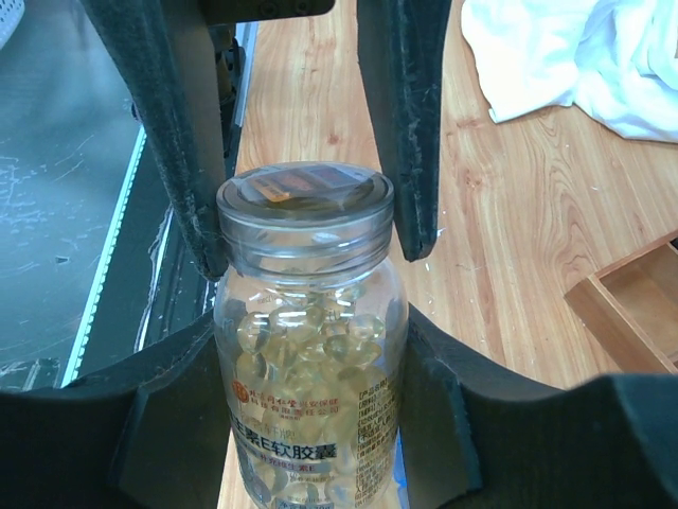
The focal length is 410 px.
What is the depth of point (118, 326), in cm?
39.2
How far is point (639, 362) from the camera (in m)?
0.342
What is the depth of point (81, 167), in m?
0.486
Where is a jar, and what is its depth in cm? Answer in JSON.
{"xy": [311, 302], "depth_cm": 8.8}
